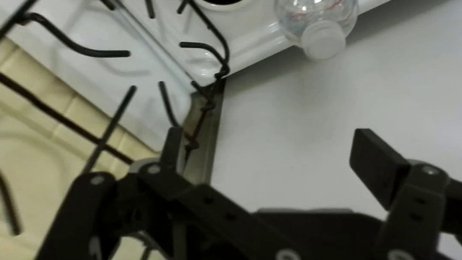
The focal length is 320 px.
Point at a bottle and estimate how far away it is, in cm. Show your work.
Pixel: (316, 0)
Endpoints: (274, 4), (357, 4)
Size in the image = 357 - 274 = 83 px
Real size ≈ 6.2 cm
Distance from the camera = focal length · real size / size in the image = 320 · 6.2 / 83 = 23.9 cm
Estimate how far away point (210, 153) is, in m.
0.491
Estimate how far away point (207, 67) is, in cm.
47.9
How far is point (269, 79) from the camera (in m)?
0.502
